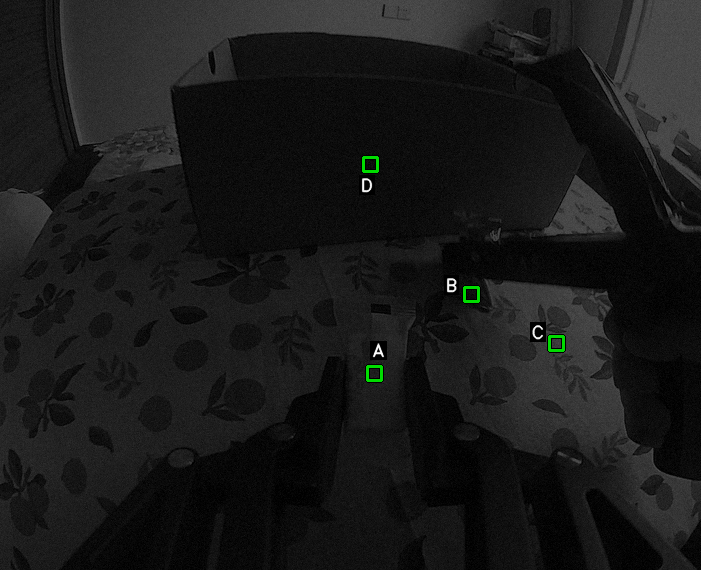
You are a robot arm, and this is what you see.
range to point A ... 0.115 m
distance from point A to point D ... 0.129 m
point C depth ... 0.194 m
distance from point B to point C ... 0.070 m
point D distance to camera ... 0.193 m
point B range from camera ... 0.214 m
